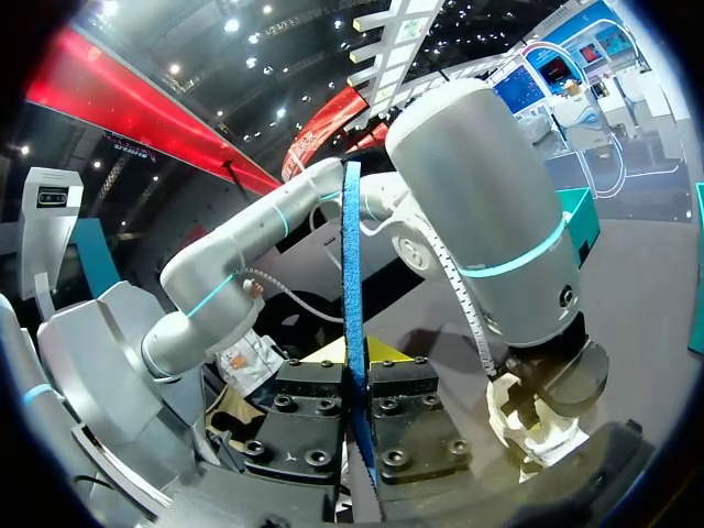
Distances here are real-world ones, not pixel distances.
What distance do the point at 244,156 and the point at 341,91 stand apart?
336.9 cm

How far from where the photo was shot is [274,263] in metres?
2.616

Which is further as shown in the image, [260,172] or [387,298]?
[260,172]

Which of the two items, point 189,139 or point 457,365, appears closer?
point 457,365

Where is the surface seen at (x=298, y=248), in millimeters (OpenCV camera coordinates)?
(-668, -58, 2621)

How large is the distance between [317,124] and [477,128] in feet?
21.058

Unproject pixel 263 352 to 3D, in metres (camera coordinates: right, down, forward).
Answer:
(-0.569, 0.606, 1.249)

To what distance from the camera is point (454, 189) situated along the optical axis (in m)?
0.117

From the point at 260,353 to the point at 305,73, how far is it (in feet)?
20.177

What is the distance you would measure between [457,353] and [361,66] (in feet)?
23.781

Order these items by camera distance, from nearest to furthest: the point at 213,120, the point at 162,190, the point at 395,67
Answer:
the point at 213,120
the point at 162,190
the point at 395,67

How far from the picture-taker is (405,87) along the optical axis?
6008mm

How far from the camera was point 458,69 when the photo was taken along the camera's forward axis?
5.447 m

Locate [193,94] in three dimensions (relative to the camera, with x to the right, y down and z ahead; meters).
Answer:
(-3.511, -3.408, 3.169)

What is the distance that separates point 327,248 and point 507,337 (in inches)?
100.06

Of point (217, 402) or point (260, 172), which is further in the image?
point (260, 172)

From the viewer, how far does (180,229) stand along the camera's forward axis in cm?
523.7

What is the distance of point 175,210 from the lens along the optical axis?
5.135m

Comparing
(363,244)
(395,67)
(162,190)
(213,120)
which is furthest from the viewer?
(395,67)

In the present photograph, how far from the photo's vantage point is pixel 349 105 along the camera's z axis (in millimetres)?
5490

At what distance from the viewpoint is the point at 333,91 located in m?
5.652

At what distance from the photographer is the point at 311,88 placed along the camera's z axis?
511.1 cm

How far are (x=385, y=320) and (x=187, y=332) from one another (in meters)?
0.753
